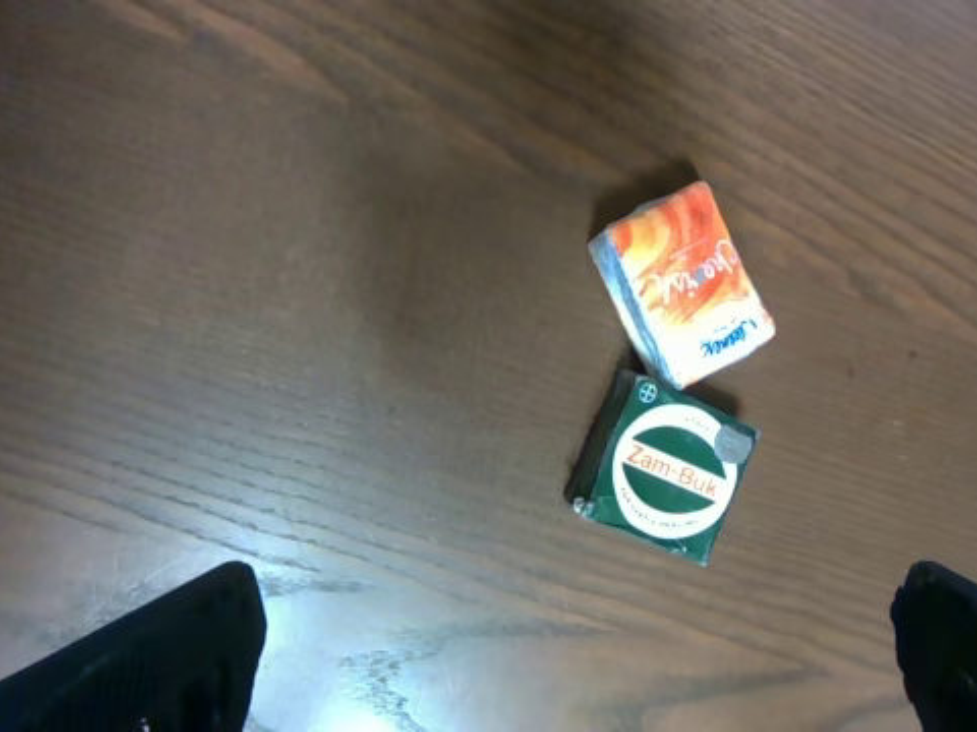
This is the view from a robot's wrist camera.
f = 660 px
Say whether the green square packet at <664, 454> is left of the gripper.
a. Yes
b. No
b.
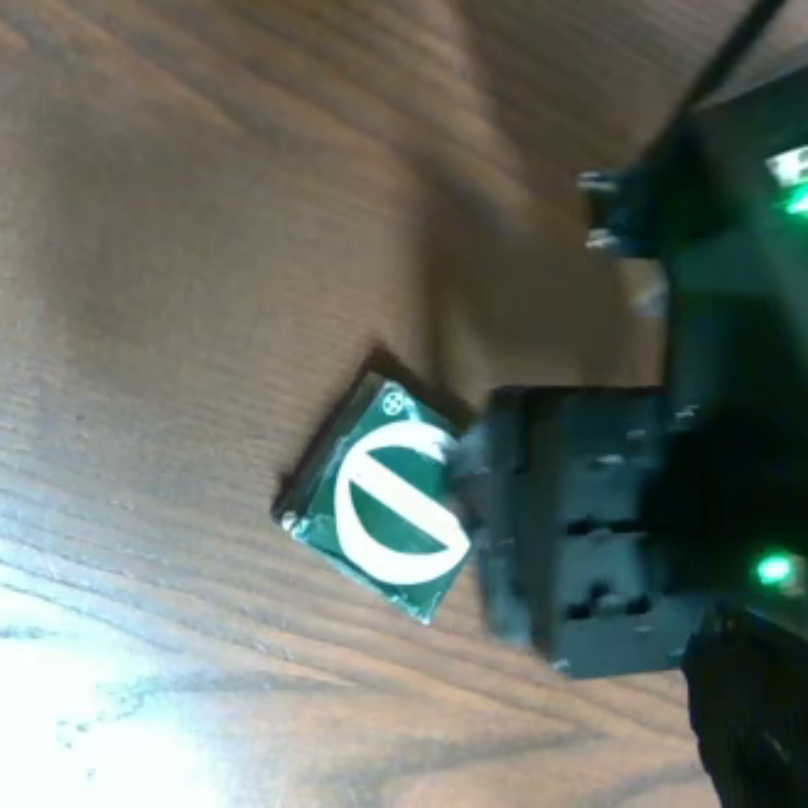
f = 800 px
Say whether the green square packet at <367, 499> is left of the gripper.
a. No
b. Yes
a.
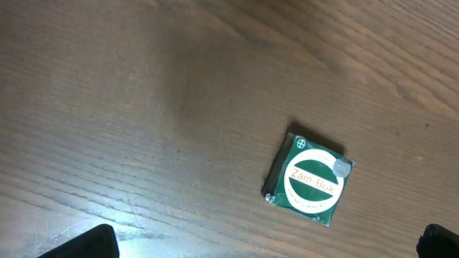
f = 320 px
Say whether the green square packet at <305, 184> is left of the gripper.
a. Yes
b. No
b.
